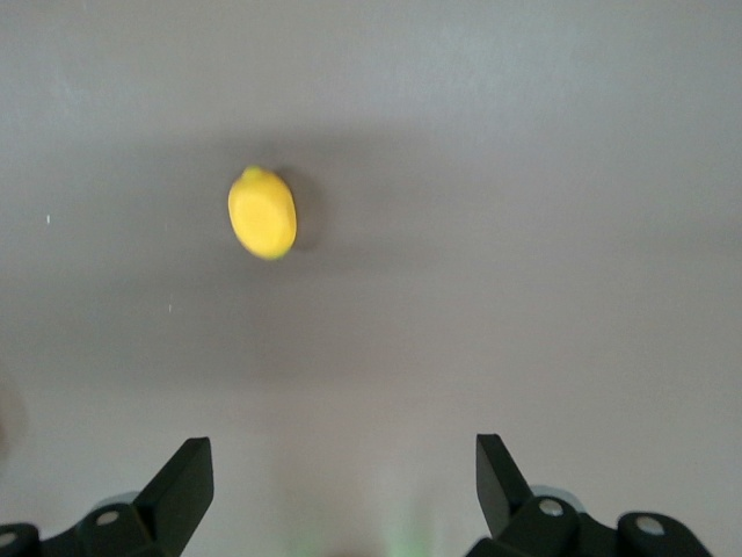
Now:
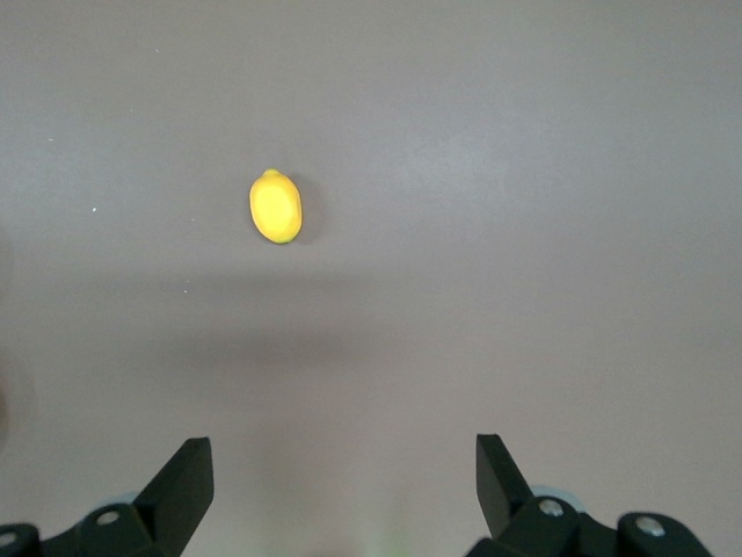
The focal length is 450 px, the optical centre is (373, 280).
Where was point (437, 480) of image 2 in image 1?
[459, 488]
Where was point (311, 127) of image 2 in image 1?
[300, 104]
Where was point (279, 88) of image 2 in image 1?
[255, 53]
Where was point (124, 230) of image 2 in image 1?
[89, 238]
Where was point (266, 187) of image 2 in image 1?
[247, 195]
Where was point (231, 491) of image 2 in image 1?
[244, 496]
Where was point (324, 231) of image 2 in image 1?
[324, 234]
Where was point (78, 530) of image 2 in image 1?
on the gripper
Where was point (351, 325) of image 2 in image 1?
[362, 338]
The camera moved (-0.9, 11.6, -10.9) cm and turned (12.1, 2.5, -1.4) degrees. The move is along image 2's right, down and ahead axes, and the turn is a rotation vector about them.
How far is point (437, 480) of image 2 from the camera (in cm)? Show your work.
Match in image 1: (459, 488)
Lens distortion: small
With the camera's turn undone = (459, 488) rotated by (-12.1, -2.5, 1.4) degrees = (442, 618)
Parallax in y = 618 - 480 = 138 px
Pixels from centre = 618 - 280 = 338 px
Depth = (focal length * move down - pixels from centre * move ahead) / parallax = (450 * 11.6 - 338 * (-10.9)) / 138 = (5220 - (-3684.2)) / 138 = 8904.2 / 138 = 64.5 cm
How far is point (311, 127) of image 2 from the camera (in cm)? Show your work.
Match in image 1: (300, 104)
Lens distortion: small
With the camera's turn undone = (300, 104) rotated by (-12.1, -2.5, 1.4) degrees = (287, 204)
Parallax in y = 204 - 127 = 77 px
Pixels from centre = 204 - 280 = -76 px
Depth = (focal length * move down - pixels from centre * move ahead) / parallax = (450 * 11.6 - (-76) * (-10.9)) / 77 = (5220 - 828.4) / 77 = 4391.6 / 77 = 57.0 cm
